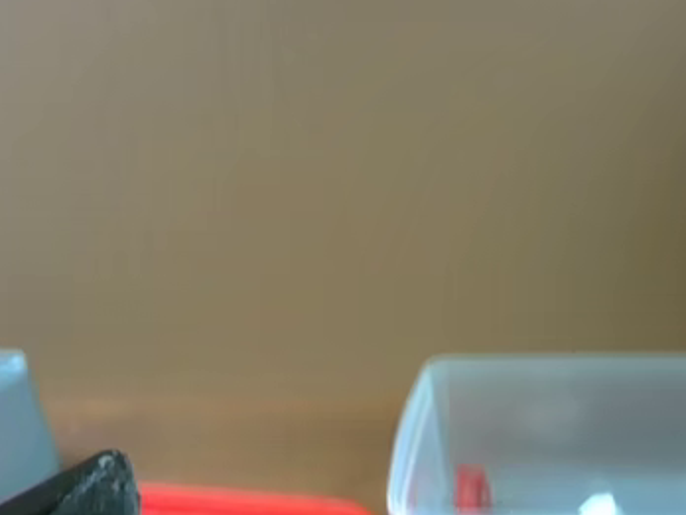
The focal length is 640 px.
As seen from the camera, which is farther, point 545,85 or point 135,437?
point 135,437

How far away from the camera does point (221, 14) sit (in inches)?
23.74

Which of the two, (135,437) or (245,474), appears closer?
(245,474)

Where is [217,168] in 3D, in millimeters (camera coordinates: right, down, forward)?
(-117, -86, 642)

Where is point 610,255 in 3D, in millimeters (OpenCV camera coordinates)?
(257, -2, 584)

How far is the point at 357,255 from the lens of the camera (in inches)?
25.01

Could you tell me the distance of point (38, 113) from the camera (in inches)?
26.15

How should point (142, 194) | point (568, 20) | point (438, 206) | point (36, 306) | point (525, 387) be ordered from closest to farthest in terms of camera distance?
point (525, 387) < point (568, 20) < point (438, 206) < point (142, 194) < point (36, 306)

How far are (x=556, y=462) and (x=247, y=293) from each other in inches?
13.67

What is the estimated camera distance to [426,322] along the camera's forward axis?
638 millimetres

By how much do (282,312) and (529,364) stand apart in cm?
29.5

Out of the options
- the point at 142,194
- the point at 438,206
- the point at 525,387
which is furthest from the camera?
the point at 142,194

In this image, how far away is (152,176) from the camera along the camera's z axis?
65.7 centimetres

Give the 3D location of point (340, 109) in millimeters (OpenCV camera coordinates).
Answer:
(-1, -138, 603)

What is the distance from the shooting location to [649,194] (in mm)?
562

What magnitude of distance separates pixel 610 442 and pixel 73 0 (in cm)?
60.5

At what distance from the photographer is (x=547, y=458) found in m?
0.47

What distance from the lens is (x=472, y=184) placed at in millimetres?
595

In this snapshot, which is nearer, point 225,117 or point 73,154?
point 225,117

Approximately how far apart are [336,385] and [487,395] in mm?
247

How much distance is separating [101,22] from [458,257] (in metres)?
0.40

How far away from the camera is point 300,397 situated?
26.52 inches

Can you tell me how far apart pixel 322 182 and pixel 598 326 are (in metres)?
0.30
